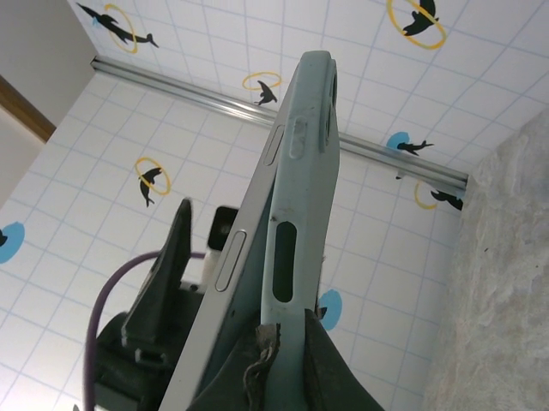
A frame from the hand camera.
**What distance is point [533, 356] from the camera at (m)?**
I'd estimate 0.368 m.

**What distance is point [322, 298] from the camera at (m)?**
I'd estimate 0.688 m.

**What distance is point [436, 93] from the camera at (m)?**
I'd estimate 0.591 m.

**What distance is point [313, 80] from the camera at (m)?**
I'd estimate 0.120 m.

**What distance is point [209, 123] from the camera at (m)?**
I'd estimate 0.821 m.

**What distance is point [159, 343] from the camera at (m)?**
I'd estimate 0.191 m.

